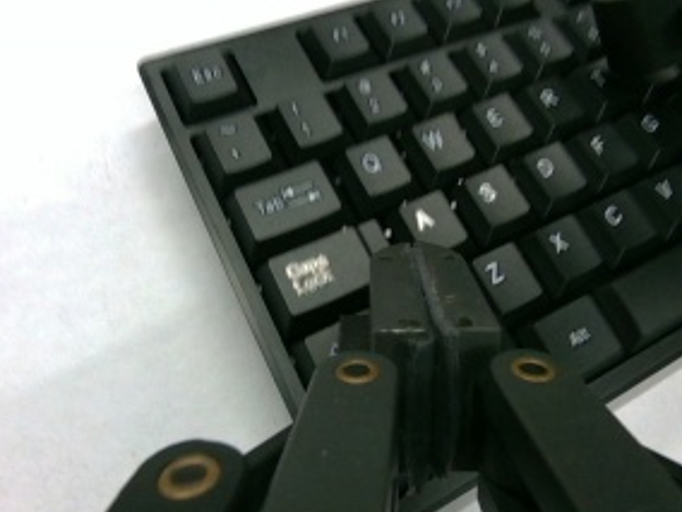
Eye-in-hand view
estimated depth of the point at (18, 30) = 0.16 m
the point at (409, 496) distance from lens = 0.10 m
camera depth of the point at (351, 306) = 0.12 m
the point at (308, 8) z-depth = 0.18 m
deeper of the point at (171, 236) and the point at (68, 27) = the point at (68, 27)
3D distance between the point at (308, 8) and the point at (409, 496) = 0.15 m
the point at (37, 474) camera distance = 0.11 m
